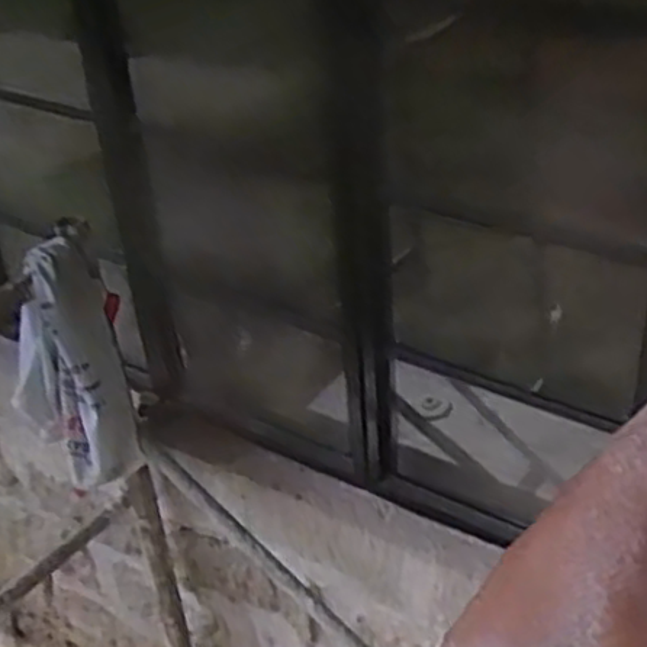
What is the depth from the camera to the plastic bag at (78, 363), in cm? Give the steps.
Opposite edges: (33, 246), (97, 487)
Actual size across the line of sight ≈ 31.0 cm
Size in pixels = √((97 − 33)² + (487 − 246)²) = 249 px
Focal length ≈ 940 px
Distance = focal length × actual size ÷ size in pixels = 940 × 31.0 ÷ 249 = 117.0 cm
